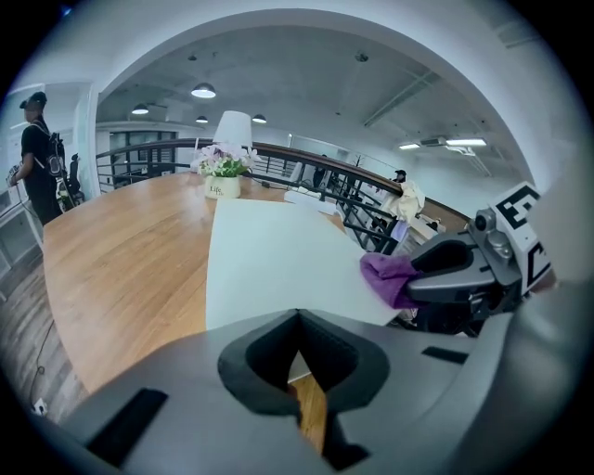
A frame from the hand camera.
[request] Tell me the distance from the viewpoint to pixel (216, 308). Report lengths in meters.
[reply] 0.114 meters.
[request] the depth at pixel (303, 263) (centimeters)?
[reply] 16.8 centimeters.
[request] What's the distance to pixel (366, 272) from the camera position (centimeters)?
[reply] 16.8 centimeters.
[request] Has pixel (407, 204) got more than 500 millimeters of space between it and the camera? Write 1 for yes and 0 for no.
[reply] 1
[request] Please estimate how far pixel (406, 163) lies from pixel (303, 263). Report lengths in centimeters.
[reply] 703.5 centimeters.
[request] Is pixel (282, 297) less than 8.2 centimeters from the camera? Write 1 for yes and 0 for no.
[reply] 0
